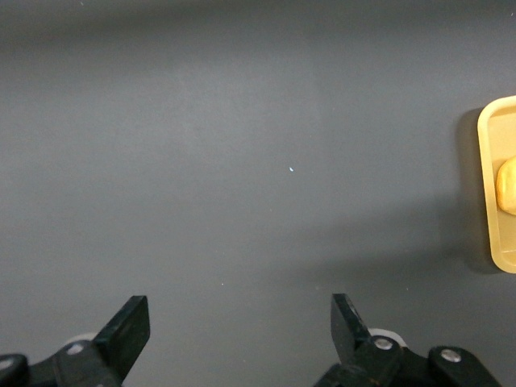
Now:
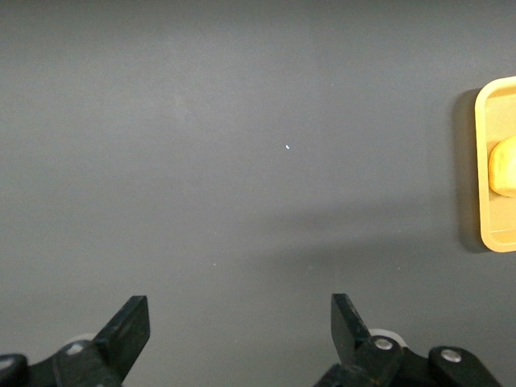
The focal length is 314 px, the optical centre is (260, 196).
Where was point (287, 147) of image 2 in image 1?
[291, 169]
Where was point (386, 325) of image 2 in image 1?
hidden
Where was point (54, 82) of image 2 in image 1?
[75, 114]
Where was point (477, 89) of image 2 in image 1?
[480, 109]
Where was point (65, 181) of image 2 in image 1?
[83, 204]
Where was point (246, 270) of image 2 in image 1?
[253, 290]
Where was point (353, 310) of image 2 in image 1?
on the gripper
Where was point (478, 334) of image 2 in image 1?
[495, 359]
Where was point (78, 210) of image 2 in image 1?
[95, 232]
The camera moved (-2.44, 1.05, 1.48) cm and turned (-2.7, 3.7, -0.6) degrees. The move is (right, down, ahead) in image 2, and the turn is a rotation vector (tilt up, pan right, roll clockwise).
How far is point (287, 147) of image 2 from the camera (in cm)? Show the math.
In image 1: (291, 169)
Lens distortion: small
With the camera's turn undone = (291, 169) rotated by (2.7, -3.7, 0.6) degrees = (271, 154)
Disparity in x = 271 - 287 = -16 px
Pixels from centre = 271 - 260 = 11 px
Depth = (focal length * move right - pixels from centre * move ahead) / disparity = (314 * (-2.44) - 11 * 1.48) / (-16) = (-766.16 - 16.28) / (-16) = -782.44 / (-16) = 48.9 cm
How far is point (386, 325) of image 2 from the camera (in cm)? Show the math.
In image 1: hidden, so can't triangulate
Estimated depth: about 53.5 cm
